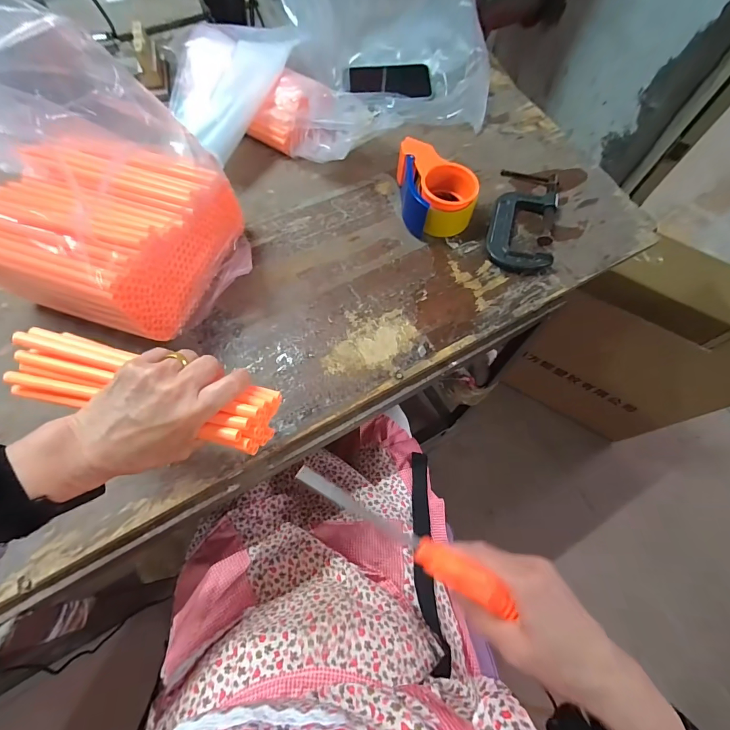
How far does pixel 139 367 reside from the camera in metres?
0.27

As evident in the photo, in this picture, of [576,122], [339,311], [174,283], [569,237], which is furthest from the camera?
[576,122]

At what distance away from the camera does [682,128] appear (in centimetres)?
119.6

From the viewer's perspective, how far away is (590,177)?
2.007 ft

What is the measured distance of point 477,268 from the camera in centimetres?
53.1

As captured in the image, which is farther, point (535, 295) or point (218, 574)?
point (535, 295)

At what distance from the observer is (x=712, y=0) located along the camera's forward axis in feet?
2.96

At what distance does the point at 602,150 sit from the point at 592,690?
160.1cm

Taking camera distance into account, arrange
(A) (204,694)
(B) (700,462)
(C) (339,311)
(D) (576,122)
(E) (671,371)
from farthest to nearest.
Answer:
(D) (576,122)
(B) (700,462)
(E) (671,371)
(C) (339,311)
(A) (204,694)

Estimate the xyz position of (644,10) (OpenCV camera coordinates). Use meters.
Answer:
(0.765, -0.969, 1.026)

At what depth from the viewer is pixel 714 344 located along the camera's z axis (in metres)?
1.02

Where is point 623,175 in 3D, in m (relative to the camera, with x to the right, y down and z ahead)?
(0.925, -0.680, 1.345)

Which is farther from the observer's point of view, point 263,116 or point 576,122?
point 576,122

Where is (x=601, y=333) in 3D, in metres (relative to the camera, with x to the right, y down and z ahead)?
(0.598, -0.079, 0.950)

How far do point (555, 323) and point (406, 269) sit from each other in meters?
0.67

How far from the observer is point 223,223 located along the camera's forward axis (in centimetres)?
49.2

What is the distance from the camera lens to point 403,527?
1.575 ft

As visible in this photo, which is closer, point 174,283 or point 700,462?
point 174,283

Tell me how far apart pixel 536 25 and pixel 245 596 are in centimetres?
181.3

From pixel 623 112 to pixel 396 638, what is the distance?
157.2cm

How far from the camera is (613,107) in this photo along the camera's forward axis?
4.020 feet

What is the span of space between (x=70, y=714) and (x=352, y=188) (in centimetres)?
132.5

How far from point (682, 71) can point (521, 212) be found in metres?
0.98
